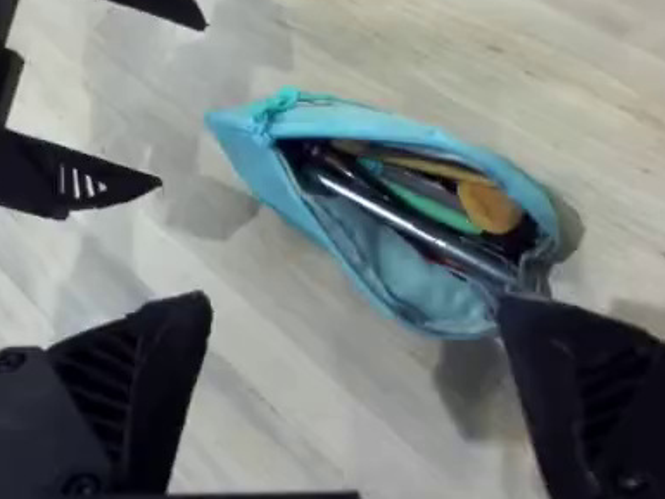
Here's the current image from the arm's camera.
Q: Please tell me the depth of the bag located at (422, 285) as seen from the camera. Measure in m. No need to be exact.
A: Approx. 0.34 meters
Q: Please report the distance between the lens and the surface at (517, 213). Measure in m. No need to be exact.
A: Approx. 0.35 meters
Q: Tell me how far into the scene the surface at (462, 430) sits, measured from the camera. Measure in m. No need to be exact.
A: Approx. 0.39 meters
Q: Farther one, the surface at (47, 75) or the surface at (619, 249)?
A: The surface at (47, 75)
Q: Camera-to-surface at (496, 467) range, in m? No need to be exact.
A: Approx. 0.37 meters
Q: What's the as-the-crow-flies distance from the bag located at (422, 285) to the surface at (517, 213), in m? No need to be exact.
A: Approx. 0.07 meters
